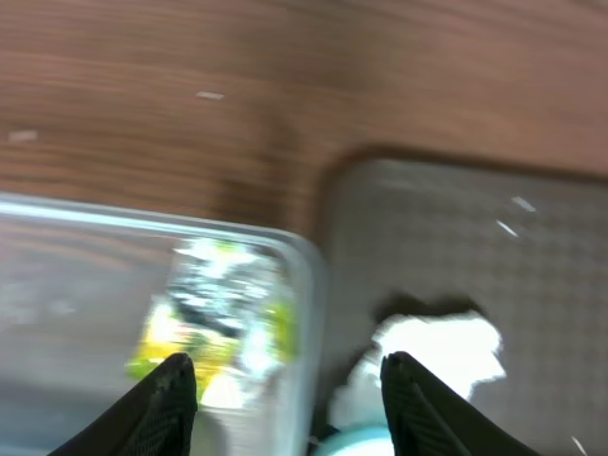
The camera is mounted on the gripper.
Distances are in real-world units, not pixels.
How much distance lies between the point at column 234, row 28 and the point at column 134, row 426, point to point?
around 287 mm
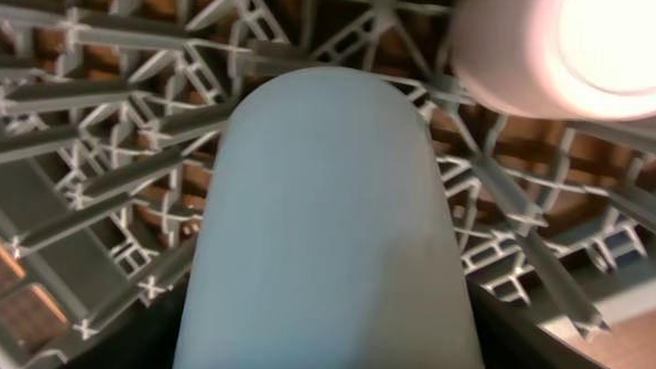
How much distance lies between the point at column 317, row 140 and the point at column 636, row 140, point to point?
around 130 mm
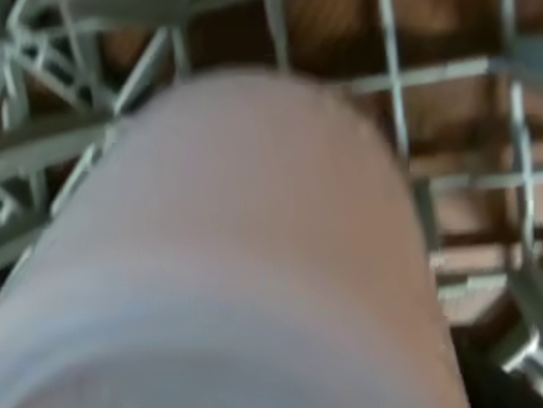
How much distance lies between the point at column 441, row 71 and the point at column 27, row 374, point to point?
around 176 mm
